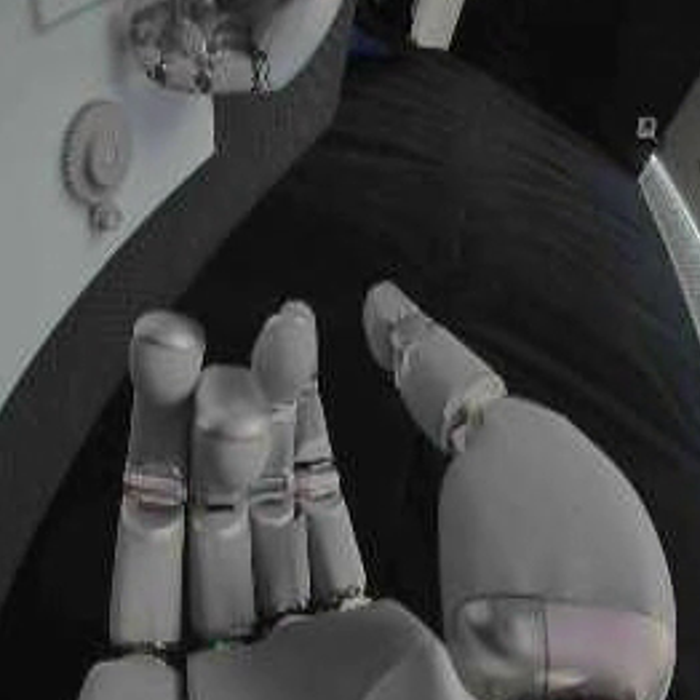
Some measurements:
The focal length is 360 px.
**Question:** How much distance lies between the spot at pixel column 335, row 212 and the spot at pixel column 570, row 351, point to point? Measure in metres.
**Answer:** 0.83m

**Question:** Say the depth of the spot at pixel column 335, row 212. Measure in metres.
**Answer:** 1.09m

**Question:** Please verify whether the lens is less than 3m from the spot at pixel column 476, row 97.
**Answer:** Yep

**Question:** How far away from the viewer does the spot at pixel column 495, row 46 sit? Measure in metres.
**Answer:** 2.29m

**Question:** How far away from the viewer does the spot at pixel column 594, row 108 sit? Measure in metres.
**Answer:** 2.12m

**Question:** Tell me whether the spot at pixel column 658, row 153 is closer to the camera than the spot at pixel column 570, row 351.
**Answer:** Nope

